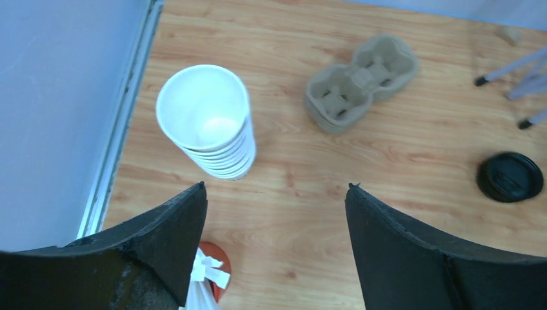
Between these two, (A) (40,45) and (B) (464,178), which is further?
(B) (464,178)

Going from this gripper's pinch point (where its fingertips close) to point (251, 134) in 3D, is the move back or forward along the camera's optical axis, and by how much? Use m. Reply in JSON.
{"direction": "forward", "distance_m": 0.185}

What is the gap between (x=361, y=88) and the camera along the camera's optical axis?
48.6 cm

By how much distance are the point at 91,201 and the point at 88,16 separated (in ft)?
1.11

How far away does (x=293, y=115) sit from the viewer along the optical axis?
0.56 meters

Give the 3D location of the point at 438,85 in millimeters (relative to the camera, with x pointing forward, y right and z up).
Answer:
(583, 338, 152)

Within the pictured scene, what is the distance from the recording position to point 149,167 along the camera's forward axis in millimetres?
520

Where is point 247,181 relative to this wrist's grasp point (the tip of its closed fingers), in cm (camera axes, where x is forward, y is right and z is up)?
(37.2, -5.7, -2.6)

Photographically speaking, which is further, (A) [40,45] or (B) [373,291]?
(A) [40,45]

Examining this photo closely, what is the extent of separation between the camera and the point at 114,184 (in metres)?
0.51

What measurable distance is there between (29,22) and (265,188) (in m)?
0.42

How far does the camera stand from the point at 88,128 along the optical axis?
0.52 metres

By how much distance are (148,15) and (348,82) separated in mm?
477

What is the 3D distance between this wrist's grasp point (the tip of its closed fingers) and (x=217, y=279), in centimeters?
18.0

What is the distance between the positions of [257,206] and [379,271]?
1.377ft

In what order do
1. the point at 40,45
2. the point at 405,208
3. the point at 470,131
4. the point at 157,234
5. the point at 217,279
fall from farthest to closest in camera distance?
the point at 470,131 → the point at 405,208 → the point at 40,45 → the point at 217,279 → the point at 157,234

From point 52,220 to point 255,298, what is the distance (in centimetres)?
37.0

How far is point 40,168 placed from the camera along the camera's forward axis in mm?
429

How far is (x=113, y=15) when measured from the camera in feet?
1.76

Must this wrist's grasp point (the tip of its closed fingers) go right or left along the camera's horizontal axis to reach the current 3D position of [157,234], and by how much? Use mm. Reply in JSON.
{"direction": "left", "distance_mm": 36}

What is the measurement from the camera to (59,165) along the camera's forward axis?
465 mm

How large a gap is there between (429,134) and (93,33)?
66.3 centimetres

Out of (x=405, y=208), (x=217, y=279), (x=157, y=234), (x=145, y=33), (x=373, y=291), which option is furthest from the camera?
(x=145, y=33)

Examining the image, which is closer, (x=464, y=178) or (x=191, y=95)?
(x=191, y=95)

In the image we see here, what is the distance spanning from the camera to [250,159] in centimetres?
41.2

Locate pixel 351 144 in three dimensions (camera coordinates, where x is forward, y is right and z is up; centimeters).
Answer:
(54.5, 14.2, 2.5)

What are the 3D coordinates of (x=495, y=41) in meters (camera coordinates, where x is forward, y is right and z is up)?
(0.615, 0.485, 0.260)
